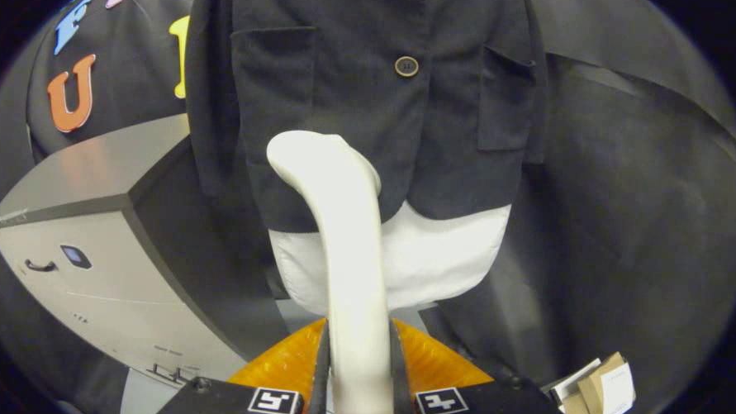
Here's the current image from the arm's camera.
How far is point (224, 279) to point (359, 86)?
a: 87 mm b: 171 mm c: 45 mm d: 334 mm
-> d: 334 mm
Need the farther of point (371, 322) and point (573, 287) from the camera.
a: point (573, 287) b: point (371, 322)
-> a: point (573, 287)
How far from the camera would you say point (447, 274) is?
a: 353 mm b: 945 mm c: 578 mm d: 216 mm
-> a: 353 mm
Tell me the distance between point (435, 26) and point (447, 274).
a: 573 mm b: 922 mm c: 357 mm d: 222 mm
-> c: 357 mm
Would you say point (359, 86) sits under 100 mm away from the camera?
a: Yes b: No
-> b: No
What's nearer the camera in this picture, point (505, 256) or point (224, 279)?
a: point (224, 279) b: point (505, 256)
-> a: point (224, 279)
What's the camera's distance to point (435, 26)?
a: 100 mm b: 199 mm c: 141 mm
-> b: 199 mm
